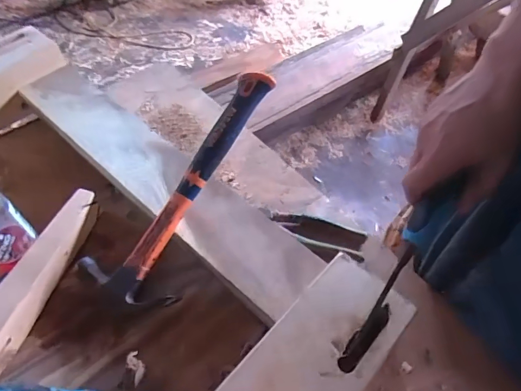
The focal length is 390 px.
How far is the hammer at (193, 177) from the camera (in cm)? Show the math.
Opposite edges: (275, 81), (98, 284)
Real span parallel to the image plane ≈ 31.9 cm
Apparent span = √((275 − 98)² + (284 − 81)²) = 269 px
Distance from the camera = focal length × real span / apparent span = 390 × 31.9 / 269 = 46.2 cm
